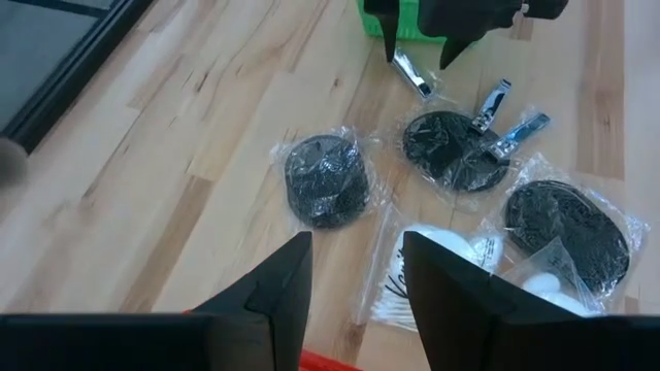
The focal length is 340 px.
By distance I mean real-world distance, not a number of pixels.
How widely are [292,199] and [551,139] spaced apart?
0.811 feet

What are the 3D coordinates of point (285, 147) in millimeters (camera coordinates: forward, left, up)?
(336, 47, 41)

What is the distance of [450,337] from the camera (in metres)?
0.074

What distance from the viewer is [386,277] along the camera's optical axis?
258 millimetres

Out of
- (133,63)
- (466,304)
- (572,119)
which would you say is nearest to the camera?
(466,304)

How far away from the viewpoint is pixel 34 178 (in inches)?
13.82

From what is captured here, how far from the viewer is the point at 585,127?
31.1cm

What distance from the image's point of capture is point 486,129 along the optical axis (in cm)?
31.0

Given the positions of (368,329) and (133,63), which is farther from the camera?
(133,63)

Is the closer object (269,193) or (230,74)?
(269,193)

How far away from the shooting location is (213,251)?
0.975ft

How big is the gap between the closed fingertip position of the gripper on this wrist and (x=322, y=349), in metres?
0.180

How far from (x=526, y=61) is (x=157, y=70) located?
1.382 ft

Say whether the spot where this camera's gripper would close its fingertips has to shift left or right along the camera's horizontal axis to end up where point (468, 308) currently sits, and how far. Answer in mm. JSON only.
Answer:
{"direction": "right", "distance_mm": 17}

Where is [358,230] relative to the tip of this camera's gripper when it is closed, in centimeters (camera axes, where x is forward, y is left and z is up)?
(18.2, -1.3, -1.7)

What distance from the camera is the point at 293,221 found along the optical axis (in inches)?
11.89

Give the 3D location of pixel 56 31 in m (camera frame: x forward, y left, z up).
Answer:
(1.806, 1.505, 0.860)

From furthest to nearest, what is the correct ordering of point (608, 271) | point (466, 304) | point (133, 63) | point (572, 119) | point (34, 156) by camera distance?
point (133, 63)
point (34, 156)
point (572, 119)
point (608, 271)
point (466, 304)

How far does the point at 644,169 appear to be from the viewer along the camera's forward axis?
0.948ft

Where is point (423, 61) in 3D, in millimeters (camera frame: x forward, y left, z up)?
(365, -100, 140)

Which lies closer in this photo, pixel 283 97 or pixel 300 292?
pixel 300 292

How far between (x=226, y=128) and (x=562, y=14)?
15.60 inches

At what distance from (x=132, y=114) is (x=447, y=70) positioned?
35.3cm

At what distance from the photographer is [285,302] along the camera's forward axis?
6.4 centimetres

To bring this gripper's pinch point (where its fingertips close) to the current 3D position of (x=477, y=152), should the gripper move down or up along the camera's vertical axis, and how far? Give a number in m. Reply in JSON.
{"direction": "up", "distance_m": 0.052}

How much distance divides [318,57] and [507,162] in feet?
0.764
